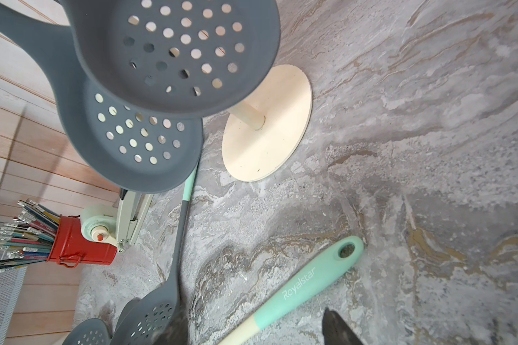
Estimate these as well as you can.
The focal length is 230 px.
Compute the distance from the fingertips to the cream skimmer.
87 millimetres
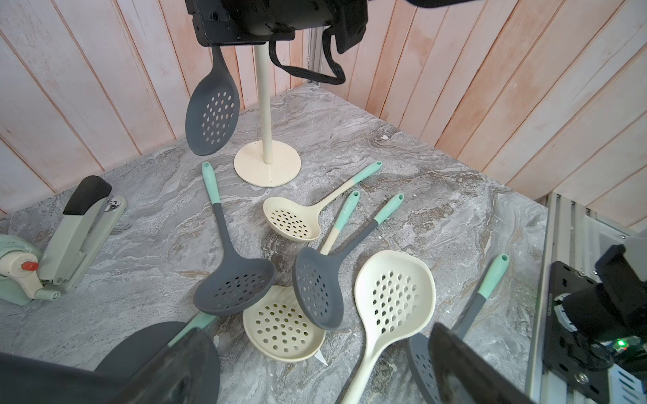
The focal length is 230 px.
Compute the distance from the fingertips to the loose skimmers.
260 millimetres
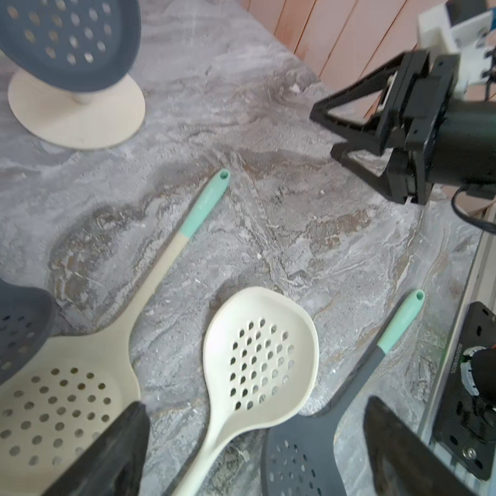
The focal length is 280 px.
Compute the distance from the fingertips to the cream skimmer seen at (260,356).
167 millimetres
